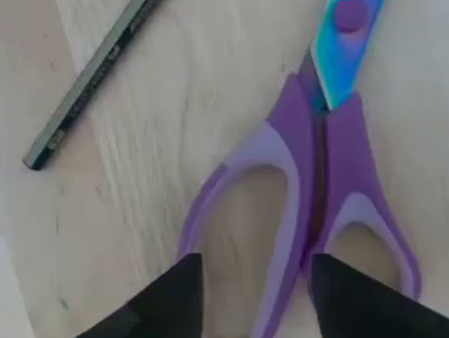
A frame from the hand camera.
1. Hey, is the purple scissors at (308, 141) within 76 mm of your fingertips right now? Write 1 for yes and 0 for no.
1
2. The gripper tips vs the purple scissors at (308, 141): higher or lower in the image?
lower
